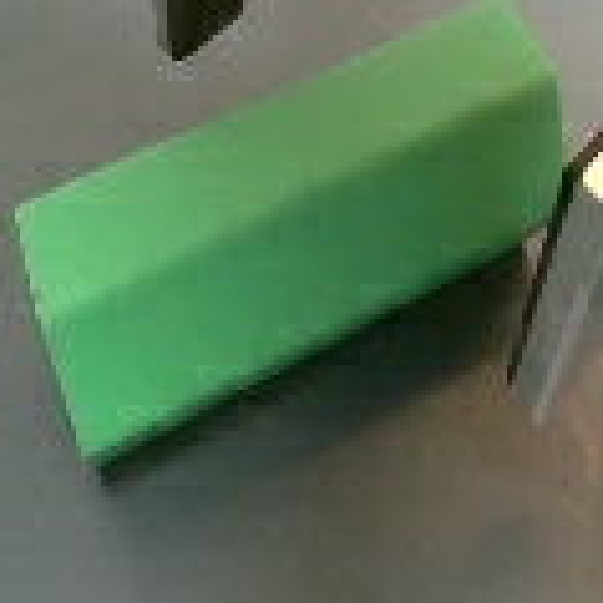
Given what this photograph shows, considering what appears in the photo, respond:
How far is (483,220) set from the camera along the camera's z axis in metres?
0.154

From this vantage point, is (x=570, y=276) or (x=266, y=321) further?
(x=266, y=321)

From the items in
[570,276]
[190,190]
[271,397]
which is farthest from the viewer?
[271,397]

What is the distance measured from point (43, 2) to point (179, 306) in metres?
0.126

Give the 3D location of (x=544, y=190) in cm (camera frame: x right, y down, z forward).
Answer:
(4.8, -1.7, 15.7)

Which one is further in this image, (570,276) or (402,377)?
(402,377)

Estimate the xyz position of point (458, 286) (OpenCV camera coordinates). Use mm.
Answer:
(34, -2, 174)

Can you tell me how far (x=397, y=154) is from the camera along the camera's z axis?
14.3cm

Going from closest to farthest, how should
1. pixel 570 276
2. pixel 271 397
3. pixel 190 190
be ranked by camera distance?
pixel 570 276
pixel 190 190
pixel 271 397

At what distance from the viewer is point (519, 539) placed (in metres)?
0.145

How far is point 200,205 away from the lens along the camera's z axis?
13.8 cm

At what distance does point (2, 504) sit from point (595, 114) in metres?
0.153

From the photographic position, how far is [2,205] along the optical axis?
0.628 feet

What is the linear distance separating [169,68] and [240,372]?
9.2 cm

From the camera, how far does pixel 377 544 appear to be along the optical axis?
0.146 meters

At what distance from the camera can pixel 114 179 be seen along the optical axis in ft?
0.462

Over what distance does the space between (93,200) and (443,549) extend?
0.078m

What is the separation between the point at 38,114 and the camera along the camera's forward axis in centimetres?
20.7

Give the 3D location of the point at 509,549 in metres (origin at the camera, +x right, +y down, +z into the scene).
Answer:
(0.038, 0.034, 0.144)

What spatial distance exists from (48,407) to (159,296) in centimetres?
4.4

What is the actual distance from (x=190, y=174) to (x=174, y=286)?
16 mm

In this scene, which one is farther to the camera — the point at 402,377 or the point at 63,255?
the point at 402,377

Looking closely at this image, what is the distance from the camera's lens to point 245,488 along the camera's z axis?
152mm
